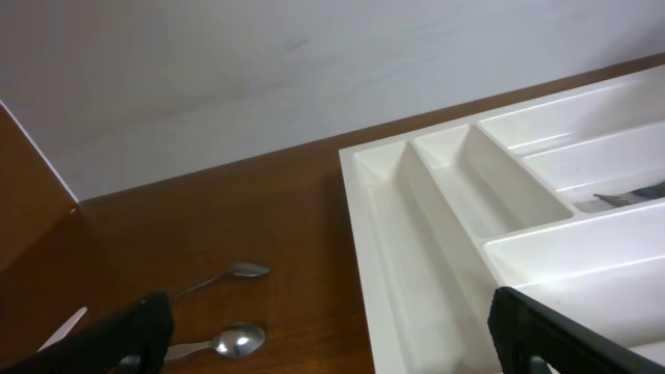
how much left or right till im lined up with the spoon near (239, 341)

Left: 8 cm.

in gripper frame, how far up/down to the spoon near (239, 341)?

Down: 17 cm.

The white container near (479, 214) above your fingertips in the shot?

Yes.

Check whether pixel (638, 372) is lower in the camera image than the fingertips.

Yes.

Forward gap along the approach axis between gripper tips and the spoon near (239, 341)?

12 cm.

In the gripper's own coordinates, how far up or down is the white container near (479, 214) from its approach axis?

Down: 11 cm.

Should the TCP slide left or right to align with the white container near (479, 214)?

Right.

